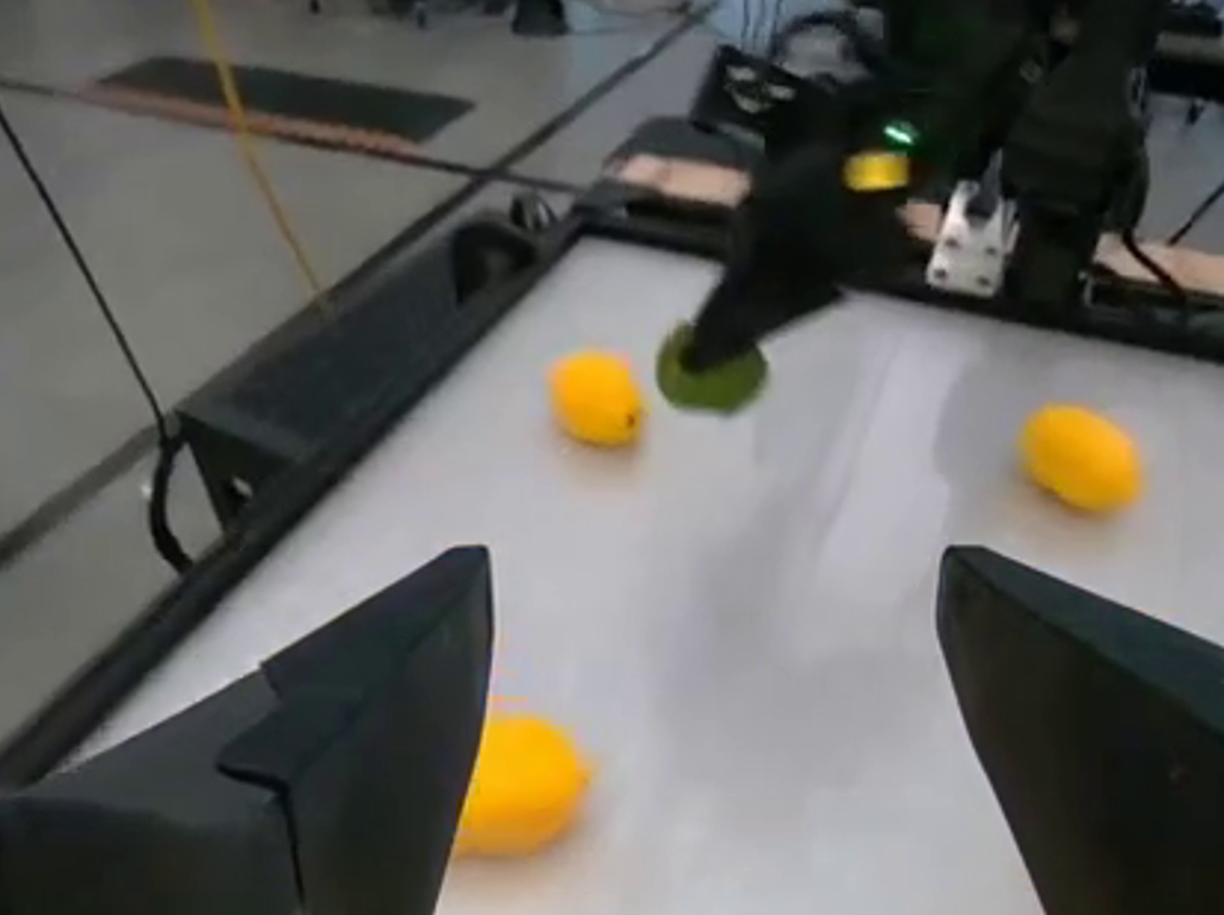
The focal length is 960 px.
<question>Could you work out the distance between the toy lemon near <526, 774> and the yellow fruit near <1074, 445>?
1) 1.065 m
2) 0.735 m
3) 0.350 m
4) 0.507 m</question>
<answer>3</answer>
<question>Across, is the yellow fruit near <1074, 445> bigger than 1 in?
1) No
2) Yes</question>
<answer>2</answer>
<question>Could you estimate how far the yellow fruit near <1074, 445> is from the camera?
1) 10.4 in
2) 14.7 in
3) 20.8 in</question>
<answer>3</answer>
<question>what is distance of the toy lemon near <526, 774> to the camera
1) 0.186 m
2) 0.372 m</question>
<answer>2</answer>
